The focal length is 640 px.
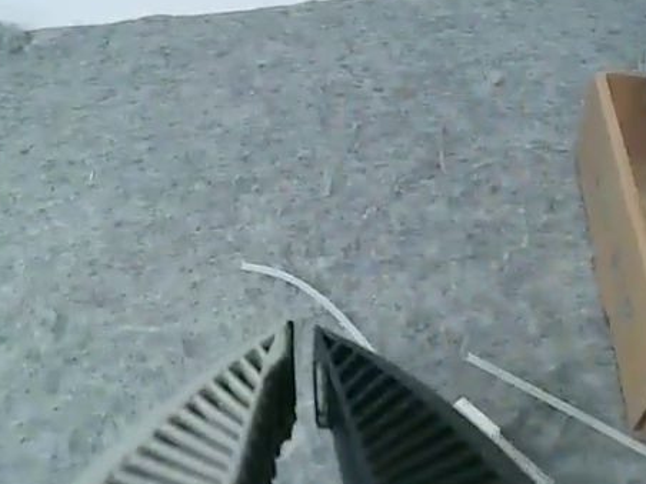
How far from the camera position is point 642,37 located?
0.389m

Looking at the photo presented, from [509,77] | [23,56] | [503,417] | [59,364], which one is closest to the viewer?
[503,417]

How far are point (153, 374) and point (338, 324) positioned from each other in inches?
3.07

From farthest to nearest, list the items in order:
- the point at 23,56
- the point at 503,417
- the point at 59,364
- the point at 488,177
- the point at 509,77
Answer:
the point at 23,56
the point at 509,77
the point at 488,177
the point at 59,364
the point at 503,417

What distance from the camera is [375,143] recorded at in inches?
13.72

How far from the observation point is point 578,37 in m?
0.395

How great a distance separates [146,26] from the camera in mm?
447

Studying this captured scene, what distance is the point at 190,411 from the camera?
0.103 meters

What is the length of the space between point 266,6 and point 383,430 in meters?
0.405

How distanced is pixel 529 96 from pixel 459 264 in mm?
132

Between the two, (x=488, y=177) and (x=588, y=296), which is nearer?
(x=588, y=296)

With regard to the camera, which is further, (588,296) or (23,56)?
(23,56)

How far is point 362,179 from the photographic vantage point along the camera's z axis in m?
0.331

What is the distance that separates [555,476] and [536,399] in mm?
29

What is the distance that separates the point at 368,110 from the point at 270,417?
0.281m

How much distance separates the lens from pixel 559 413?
24.0 centimetres

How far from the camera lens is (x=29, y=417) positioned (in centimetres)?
26.6

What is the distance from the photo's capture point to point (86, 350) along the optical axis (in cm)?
28.3

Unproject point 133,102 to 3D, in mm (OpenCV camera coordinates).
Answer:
(-113, -84, 393)

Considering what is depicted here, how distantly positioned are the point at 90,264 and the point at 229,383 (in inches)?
8.84

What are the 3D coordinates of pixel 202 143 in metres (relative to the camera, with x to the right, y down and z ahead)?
(-0.067, -0.055, 0.363)

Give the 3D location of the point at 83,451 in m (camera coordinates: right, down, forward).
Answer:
(-0.090, 0.080, 0.253)
